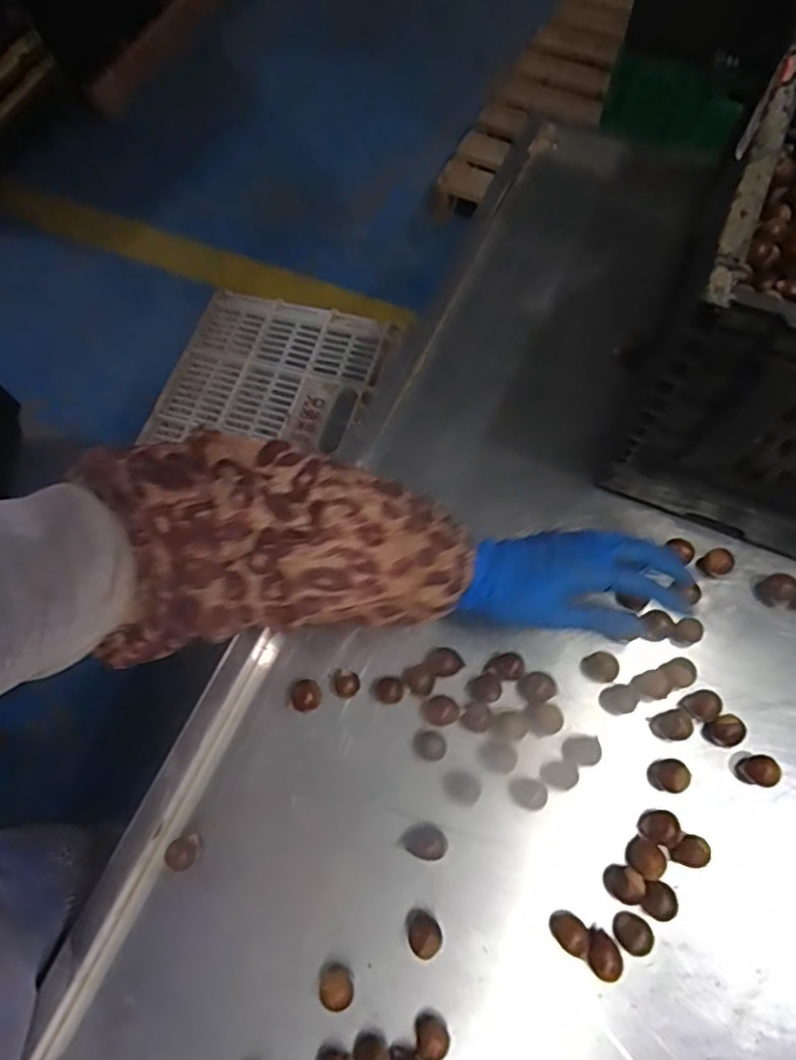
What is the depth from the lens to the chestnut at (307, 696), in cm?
45.8
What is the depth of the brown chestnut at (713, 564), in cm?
48.5
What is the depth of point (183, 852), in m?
0.414
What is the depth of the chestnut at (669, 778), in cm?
42.9
